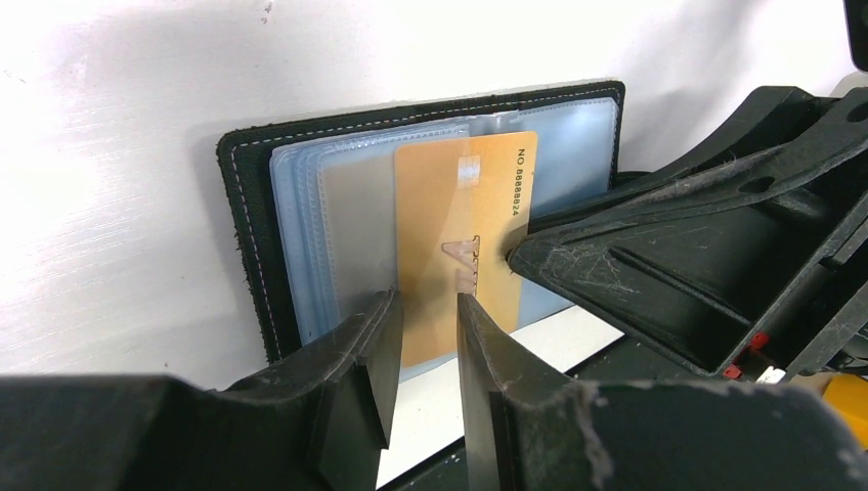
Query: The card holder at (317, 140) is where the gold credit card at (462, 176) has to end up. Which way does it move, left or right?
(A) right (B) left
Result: B
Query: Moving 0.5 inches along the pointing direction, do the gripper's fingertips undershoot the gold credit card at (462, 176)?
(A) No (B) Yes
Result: B
